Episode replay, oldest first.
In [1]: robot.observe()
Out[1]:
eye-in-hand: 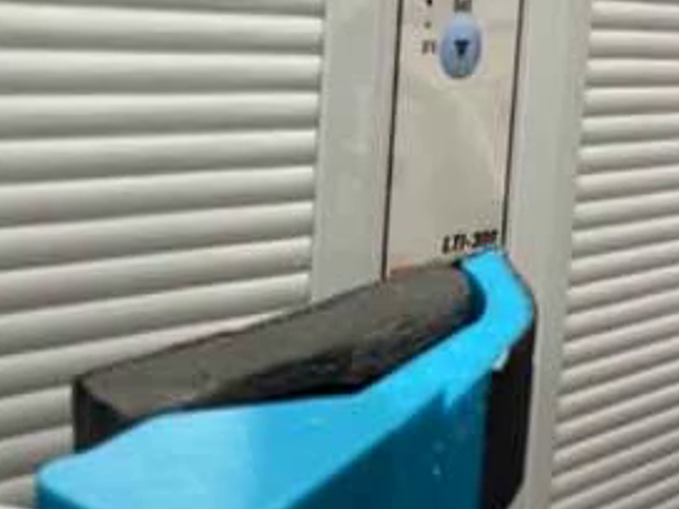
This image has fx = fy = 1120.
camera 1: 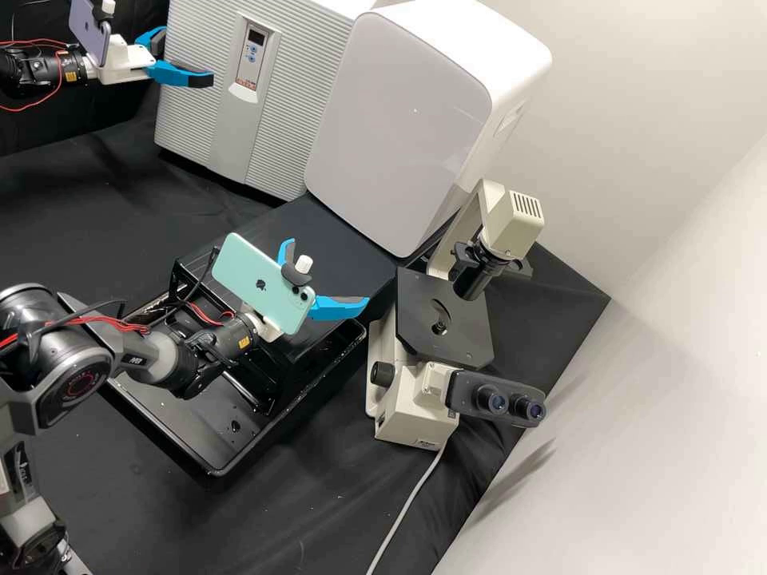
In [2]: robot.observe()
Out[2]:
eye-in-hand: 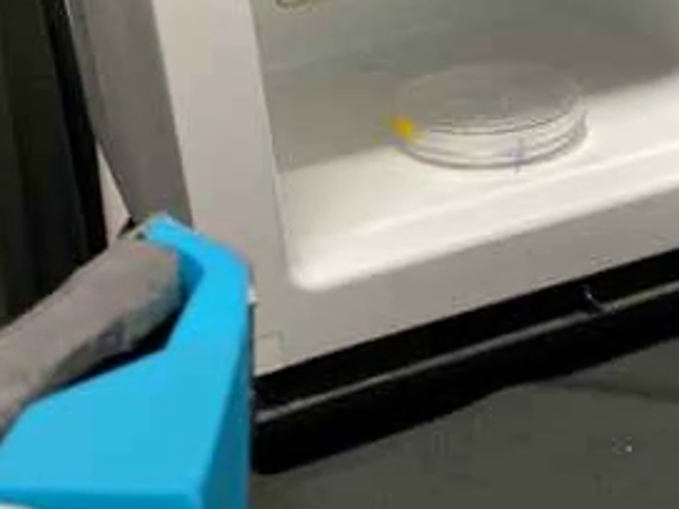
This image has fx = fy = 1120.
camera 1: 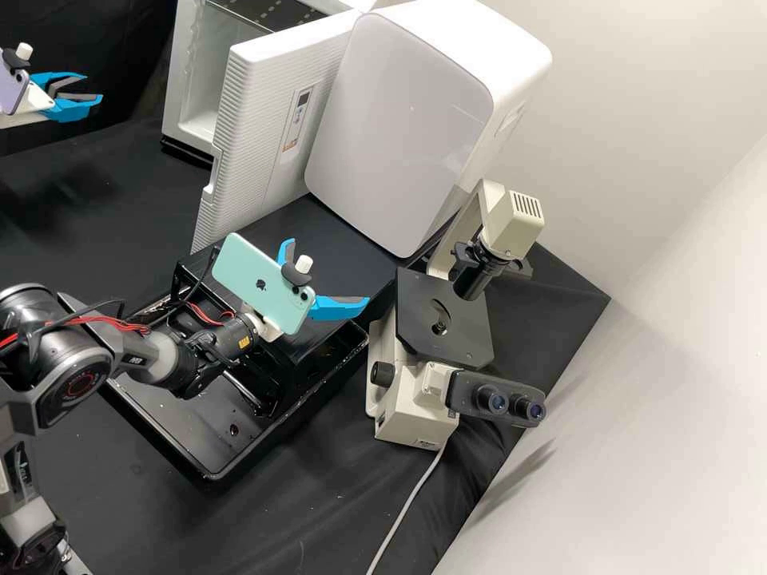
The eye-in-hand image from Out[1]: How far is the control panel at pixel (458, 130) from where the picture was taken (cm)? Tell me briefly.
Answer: Around 23.2 cm.
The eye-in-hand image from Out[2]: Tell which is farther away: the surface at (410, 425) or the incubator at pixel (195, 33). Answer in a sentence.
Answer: The surface at (410, 425) is more distant.
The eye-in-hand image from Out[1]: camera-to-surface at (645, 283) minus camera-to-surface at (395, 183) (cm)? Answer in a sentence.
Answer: It's 6.2 cm deeper.
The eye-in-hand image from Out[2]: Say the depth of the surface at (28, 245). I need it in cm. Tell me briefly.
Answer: Maybe 70.6 cm.
